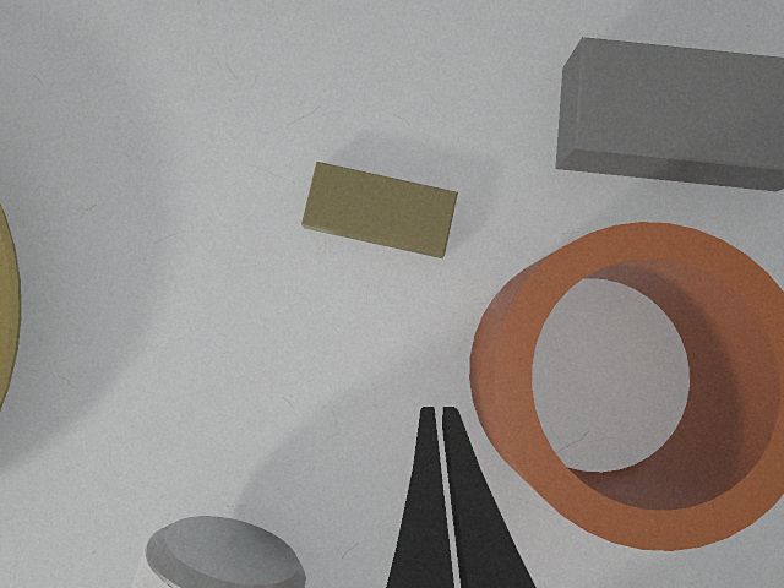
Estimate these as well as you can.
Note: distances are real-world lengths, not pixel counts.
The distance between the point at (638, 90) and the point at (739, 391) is 113 mm.
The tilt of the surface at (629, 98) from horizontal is 0°.
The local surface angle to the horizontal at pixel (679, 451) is 90°.
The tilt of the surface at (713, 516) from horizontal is 0°.
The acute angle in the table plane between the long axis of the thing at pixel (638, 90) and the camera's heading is 88°.
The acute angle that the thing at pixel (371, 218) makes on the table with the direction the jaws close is 12°.
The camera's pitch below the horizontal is 84°.
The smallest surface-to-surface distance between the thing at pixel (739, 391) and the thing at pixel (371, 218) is 26 mm.
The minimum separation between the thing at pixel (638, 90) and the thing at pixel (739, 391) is 32 mm.
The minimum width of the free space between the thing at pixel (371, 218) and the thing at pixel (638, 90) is 43 mm.
